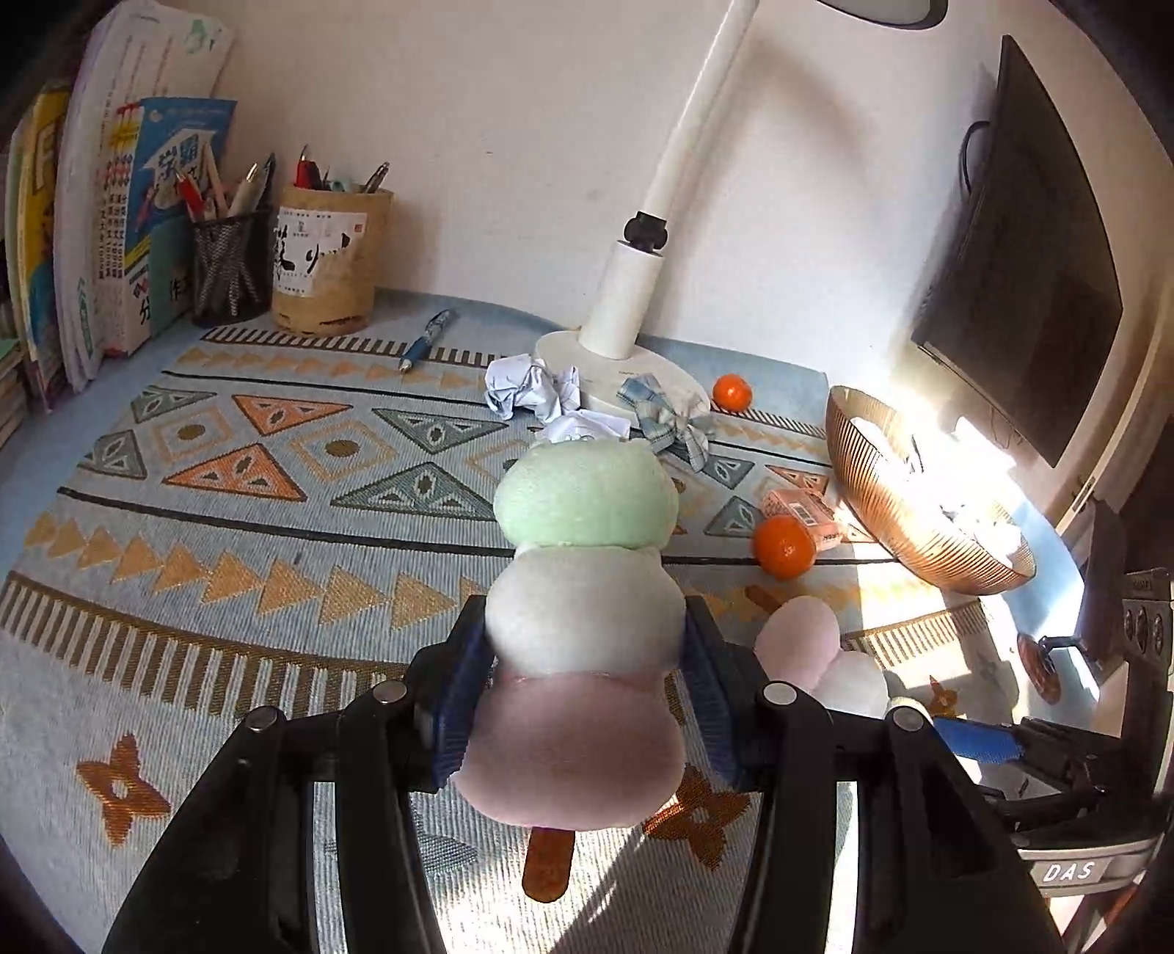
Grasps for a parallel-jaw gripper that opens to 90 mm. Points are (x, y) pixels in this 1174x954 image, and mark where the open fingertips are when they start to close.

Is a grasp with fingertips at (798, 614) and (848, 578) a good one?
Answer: No

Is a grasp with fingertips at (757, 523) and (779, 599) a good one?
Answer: Yes

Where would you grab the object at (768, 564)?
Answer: [[727, 556], [819, 565]]

